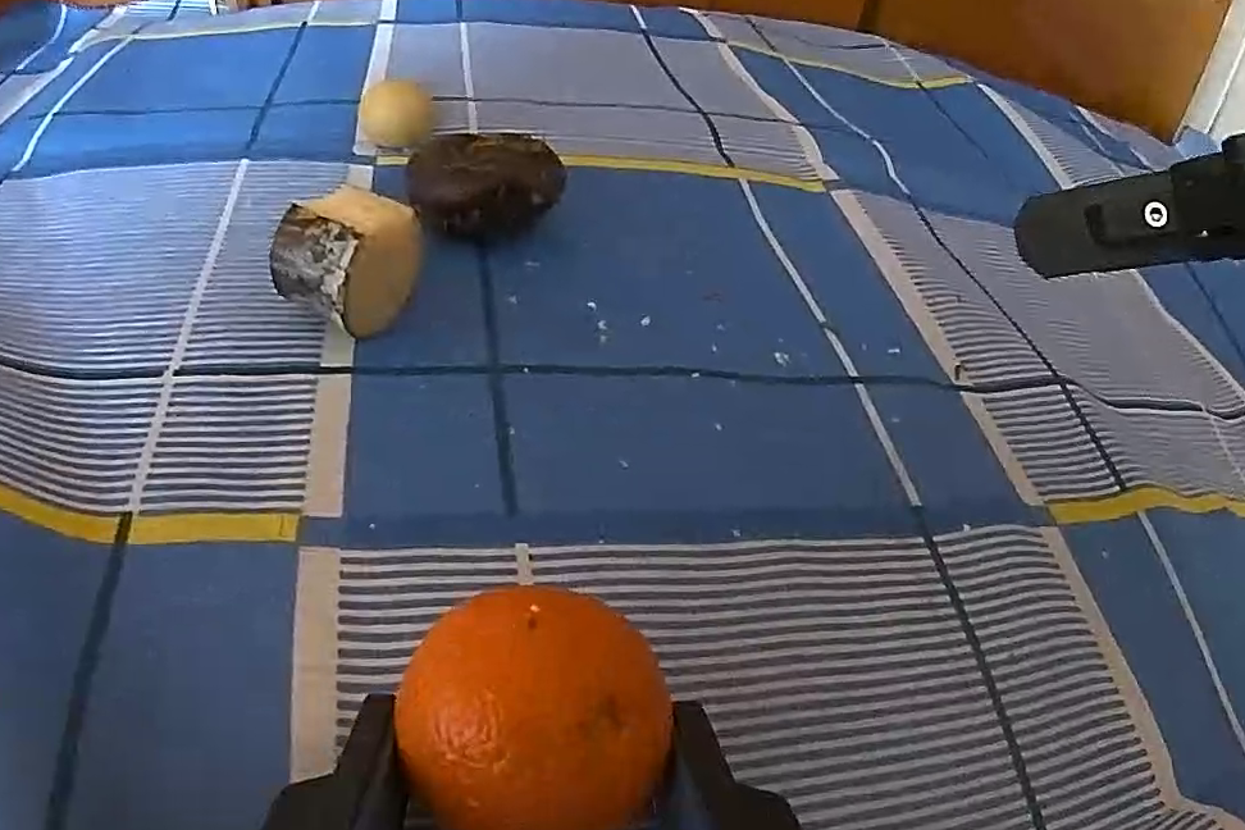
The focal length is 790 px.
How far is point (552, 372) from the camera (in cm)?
18.4
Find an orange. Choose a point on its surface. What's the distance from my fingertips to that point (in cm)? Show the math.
Where the fingertips would meet: pixel (527, 721), depth ≈ 13.1 cm
Orange: pixel (532, 711), depth ≈ 9.3 cm
Ahead = object depth - fingertip depth = 9.3 - 13.1 = -3.8 cm
Right of the fingertips ≈ 0.1 cm
Down from the fingertips ≈ -1.1 cm
Straight-line distance = √(ahead² + right² + down²) = √((-3.8)² + 0.1² + (-1.1)²) = 4.0 cm
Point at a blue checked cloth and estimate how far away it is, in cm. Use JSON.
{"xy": [1114, 596], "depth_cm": 15.6}
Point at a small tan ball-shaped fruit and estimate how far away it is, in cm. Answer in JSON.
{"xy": [396, 110], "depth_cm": 23.8}
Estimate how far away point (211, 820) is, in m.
0.110
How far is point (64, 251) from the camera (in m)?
0.196
